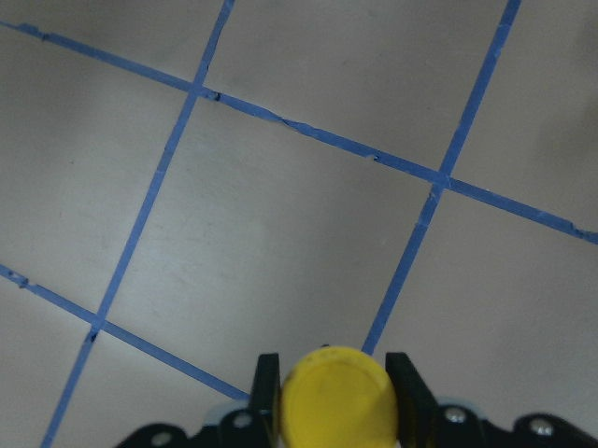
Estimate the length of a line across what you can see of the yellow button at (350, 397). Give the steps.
Physical size ≈ 3.7 cm
Edge pixels: (281, 397), (395, 397)
Size in the image = 395 - 281 = 114 px
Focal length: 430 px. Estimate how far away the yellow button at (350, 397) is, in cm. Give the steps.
Distance from the camera = focal length × physical size / size in the image = 430 × 3.7 / 114 = 14.0 cm
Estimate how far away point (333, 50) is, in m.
0.385
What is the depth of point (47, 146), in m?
0.438
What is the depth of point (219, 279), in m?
0.395
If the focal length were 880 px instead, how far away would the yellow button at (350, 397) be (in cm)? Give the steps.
Distance from the camera = focal length × physical size / size in the image = 880 × 3.7 / 114 = 28.6 cm
